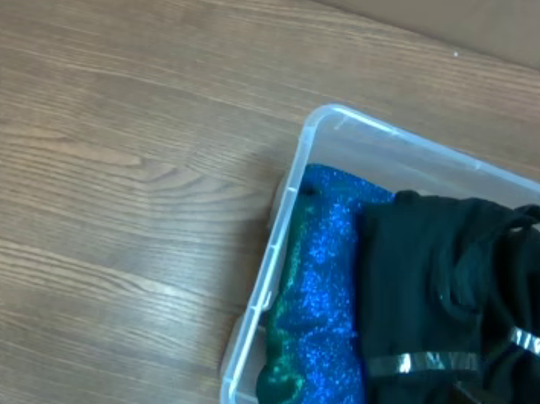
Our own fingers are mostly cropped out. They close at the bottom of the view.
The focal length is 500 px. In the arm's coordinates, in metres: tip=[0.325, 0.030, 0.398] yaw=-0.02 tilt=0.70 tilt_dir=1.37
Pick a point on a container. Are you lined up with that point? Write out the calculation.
Container: at (347, 141)
Where the gripper would land if lowered straight down: (136, 352)
Error right in the picture ≈ 0.178 m
Error up in the picture ≈ 0.189 m
Picture right, in the arm's axes = (cos(yaw), sin(yaw)) = (cos(-0.02), sin(-0.02)) = (1.000, -0.020)
Picture up, in the arm's axes = (-sin(yaw), cos(yaw)) = (0.020, 1.000)
Move = error right × picture right + error up × picture up = 0.178 × (1.000, -0.020) + 0.189 × (0.020, 1.000) = (0.182, 0.185) m
Target = tip + move = (0.325, 0.030) + (0.182, 0.185) = (0.507, 0.215) m
Length of the move = √(0.182² + 0.185²) = 0.260 m
Lined up (within 0.02 m)? 0.260 ≥ 0.02, so no
